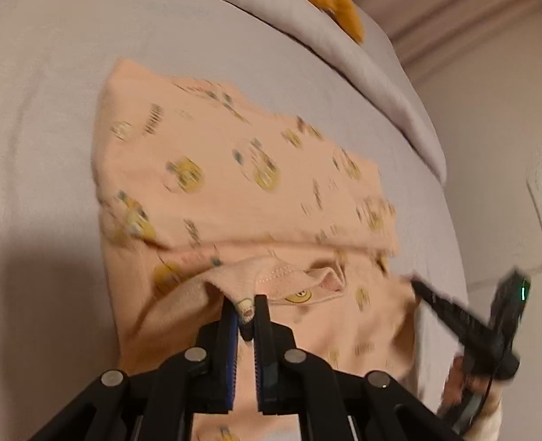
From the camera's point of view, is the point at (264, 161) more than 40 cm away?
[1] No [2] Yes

[1]

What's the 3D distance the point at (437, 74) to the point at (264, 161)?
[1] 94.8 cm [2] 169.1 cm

[2]

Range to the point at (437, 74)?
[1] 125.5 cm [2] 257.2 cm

[1]

